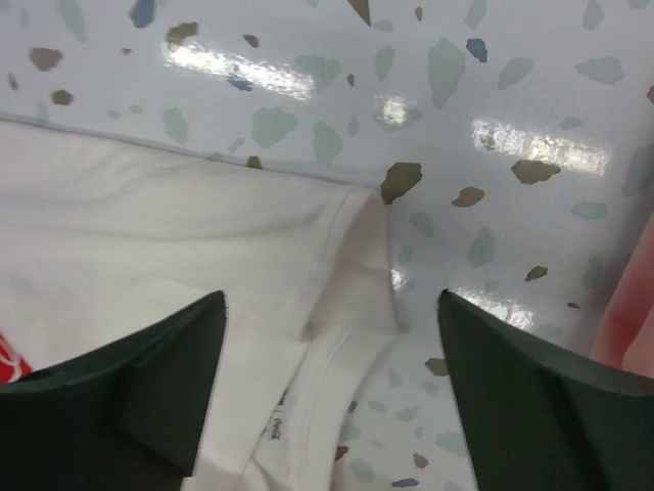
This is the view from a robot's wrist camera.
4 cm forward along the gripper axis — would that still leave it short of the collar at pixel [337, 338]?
No.

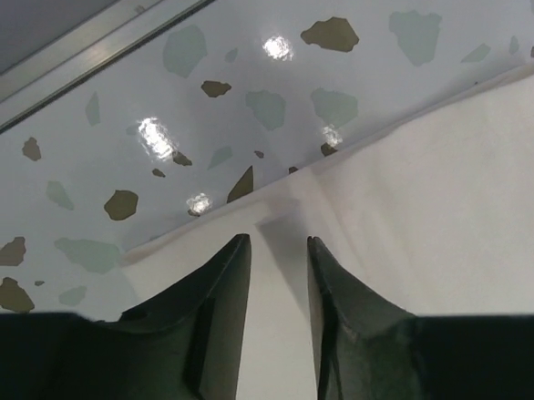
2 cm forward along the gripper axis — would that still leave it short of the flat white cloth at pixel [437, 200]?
Yes.

